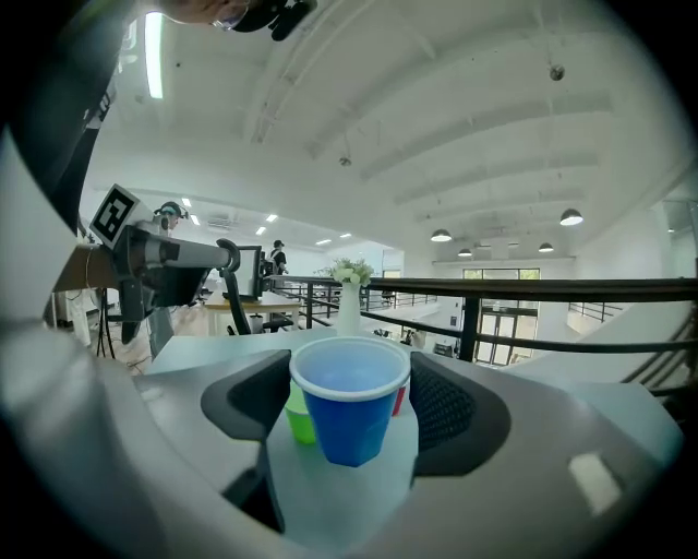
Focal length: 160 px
Guess how far the surface at <244, 309> is from the lens. Report lengths in feet.
Looks like 3.8 feet.
Guess how far the green cup at <297, 423> is from the lens. Report lengths in feet.
Looks like 0.5 feet.
Guess how far the surface at <441, 153> is from the lens. Report lengths in feet.
Looks like 9.2 feet.
Guess how far the surface at <489, 326> is from the lens. Report lengths in feet.
Looks like 17.1 feet.
Guess how far the surface at <262, 176> is from the lens. Report lengths in feet.
Looks like 8.7 feet.
Guess how far the surface at <441, 224> is from the lens. Report lengths in feet.
Looks like 19.0 feet.
